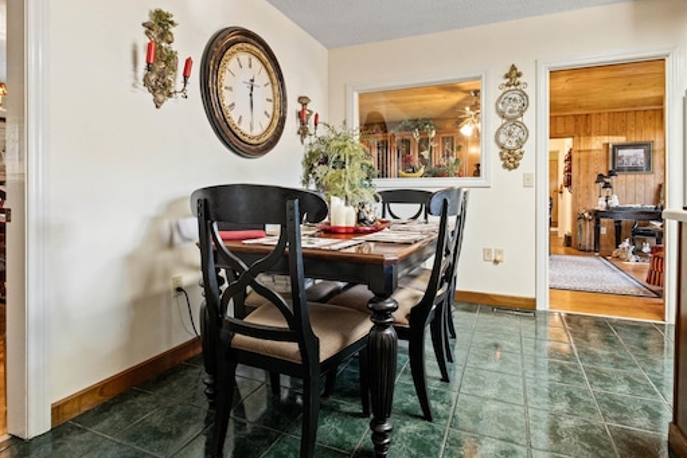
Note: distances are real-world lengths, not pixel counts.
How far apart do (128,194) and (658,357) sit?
307 centimetres

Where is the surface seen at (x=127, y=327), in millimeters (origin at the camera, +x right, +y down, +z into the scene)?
(-1064, 477, 1944)

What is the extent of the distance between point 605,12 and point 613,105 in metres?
3.68

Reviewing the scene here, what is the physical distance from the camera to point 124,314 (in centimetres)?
193

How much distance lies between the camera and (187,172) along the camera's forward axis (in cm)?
227

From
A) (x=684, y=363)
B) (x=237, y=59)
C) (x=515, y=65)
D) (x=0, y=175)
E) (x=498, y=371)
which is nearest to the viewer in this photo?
(x=684, y=363)

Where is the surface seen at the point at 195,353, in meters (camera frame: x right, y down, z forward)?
(-0.88, 0.74, 2.37)

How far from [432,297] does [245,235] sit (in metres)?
0.93

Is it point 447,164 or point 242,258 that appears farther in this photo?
point 447,164

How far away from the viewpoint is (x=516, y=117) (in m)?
3.20

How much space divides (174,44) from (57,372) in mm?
1711

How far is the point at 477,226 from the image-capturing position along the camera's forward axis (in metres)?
3.41

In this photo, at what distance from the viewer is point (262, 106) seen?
290 cm

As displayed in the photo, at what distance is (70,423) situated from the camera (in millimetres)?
1652

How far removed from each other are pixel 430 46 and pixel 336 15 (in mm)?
943

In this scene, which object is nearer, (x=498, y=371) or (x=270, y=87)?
(x=498, y=371)

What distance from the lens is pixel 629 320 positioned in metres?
2.95

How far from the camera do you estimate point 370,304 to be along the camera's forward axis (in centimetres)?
134

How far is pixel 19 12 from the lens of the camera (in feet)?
4.76

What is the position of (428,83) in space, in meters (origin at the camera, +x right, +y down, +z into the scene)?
(0.80, -1.37, 3.54)

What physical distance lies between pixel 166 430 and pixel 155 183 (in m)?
1.19

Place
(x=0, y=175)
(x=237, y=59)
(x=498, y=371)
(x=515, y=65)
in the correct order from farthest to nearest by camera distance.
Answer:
(x=0, y=175) > (x=515, y=65) > (x=237, y=59) > (x=498, y=371)
